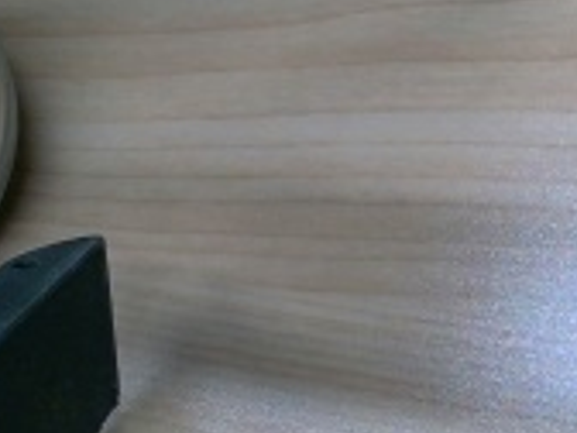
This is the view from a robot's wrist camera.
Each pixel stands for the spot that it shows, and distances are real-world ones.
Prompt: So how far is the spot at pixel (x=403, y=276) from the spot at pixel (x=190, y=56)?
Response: It comes to 0.032 m.

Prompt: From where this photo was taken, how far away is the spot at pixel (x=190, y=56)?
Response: About 0.075 m from the camera.

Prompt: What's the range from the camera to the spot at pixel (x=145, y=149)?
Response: Depth: 0.070 m.

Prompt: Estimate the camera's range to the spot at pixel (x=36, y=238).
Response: Approximately 0.067 m.

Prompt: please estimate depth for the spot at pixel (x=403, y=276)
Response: Roughly 0.061 m.

